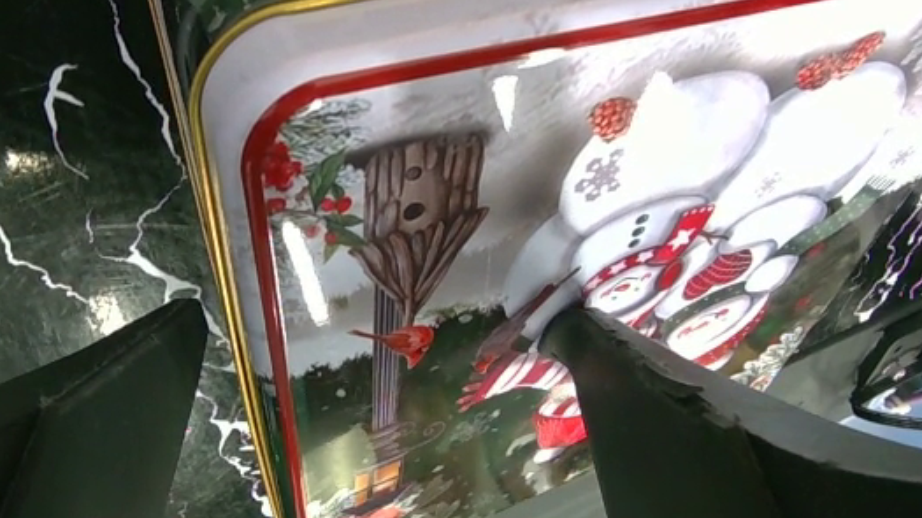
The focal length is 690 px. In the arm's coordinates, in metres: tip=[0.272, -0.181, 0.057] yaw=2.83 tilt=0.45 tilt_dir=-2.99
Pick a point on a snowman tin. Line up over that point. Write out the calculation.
Snowman tin: at (631, 85)
Spot straight below the gripper: (385, 316)
Error right in the image ≈ 0.030 m
Error up in the image ≈ 0.061 m
Image right, in the arm's axes = (cos(yaw), sin(yaw)) = (cos(2.83), sin(2.83)) = (-0.952, 0.307)
Image up, in the arm's axes = (-sin(yaw), cos(yaw)) = (-0.307, -0.952)
Move = error right × image right + error up × image up = 0.030 × (-0.952, 0.307) + 0.061 × (-0.307, -0.952) = (-0.047, -0.049) m
New position = tip + move = (0.272, -0.181) + (-0.047, -0.049) = (0.225, -0.230) m
Length of the move = √((-0.047)² + (-0.049)²) = 0.068 m
Lined up before the move (within 0.02 m)? 0.068 ≥ 0.02, so no
